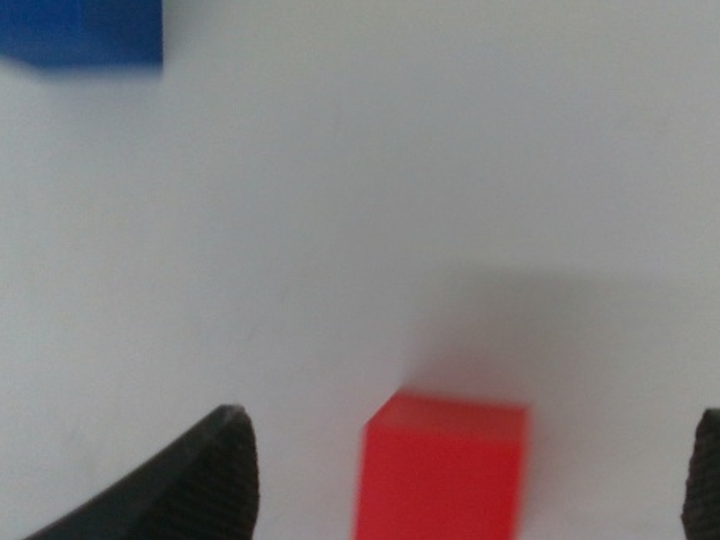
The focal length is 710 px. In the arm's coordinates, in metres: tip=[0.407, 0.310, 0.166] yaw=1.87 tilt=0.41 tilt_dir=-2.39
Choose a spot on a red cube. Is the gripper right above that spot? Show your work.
Red cube: at (443, 444)
Spot straight below the gripper: (524, 365)
Gap right in the image ≈ -0.020 m
Gap up in the image ≈ -0.016 m
Image right, in the arm's axes = (cos(yaw), sin(yaw)) = (cos(1.87), sin(1.87)) = (-0.295, 0.956)
Image up, in the arm's axes = (-sin(yaw), cos(yaw)) = (-0.956, -0.295)
Move = gap right * image right + gap up * image up = -0.020 * (-0.295, 0.956) + (-0.016) * (-0.956, -0.295) = (0.021, -0.014) m
Goal = tip + move = (0.407, 0.310) + (0.021, -0.014) = (0.428, 0.296) m
Distance to move = sqrt(0.021^2 + (-0.014)^2) = 0.025 m
Lined up (within 0.02 m)? 0.025 >= 0.02, so no
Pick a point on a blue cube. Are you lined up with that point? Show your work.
Blue cube: at (57, 26)
Spot straight below the gripper: (524, 365)
Gap right in the image ≈ -0.137 m
Gap up in the image ≈ 0.105 m
Image right, in the arm's axes = (cos(yaw), sin(yaw)) = (cos(1.87), sin(1.87)) = (-0.295, 0.956)
Image up, in the arm's axes = (-sin(yaw), cos(yaw)) = (-0.956, -0.295)
Move = gap right * image right + gap up * image up = -0.137 * (-0.295, 0.956) + 0.105 * (-0.956, -0.295) = (-0.060, -0.162) m
Goal = tip + move = (0.407, 0.310) + (-0.060, -0.162) = (0.347, 0.148) m
Distance to move = sqrt((-0.060)^2 + (-0.162)^2) = 0.173 m
Lined up (within 0.02 m)? 0.173 >= 0.02, so no
